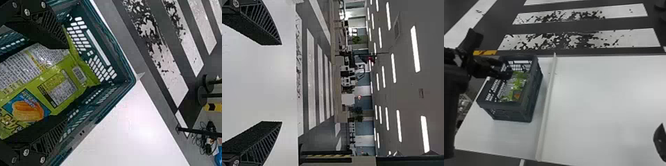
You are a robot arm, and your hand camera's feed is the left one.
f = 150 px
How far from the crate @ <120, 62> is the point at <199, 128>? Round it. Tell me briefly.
roughly 242 cm
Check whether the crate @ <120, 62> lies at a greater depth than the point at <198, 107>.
nope
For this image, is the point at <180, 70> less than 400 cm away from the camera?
yep
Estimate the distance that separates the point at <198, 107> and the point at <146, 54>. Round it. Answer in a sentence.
They're about 132 cm apart.
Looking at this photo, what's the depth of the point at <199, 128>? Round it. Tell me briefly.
Estimated at 219 cm.
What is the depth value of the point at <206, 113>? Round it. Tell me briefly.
About 235 cm.
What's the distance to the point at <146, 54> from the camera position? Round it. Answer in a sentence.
It's 168 cm away.
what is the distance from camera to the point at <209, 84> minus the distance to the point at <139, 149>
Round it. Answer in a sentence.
The point at <209, 84> is farther by 195 cm.
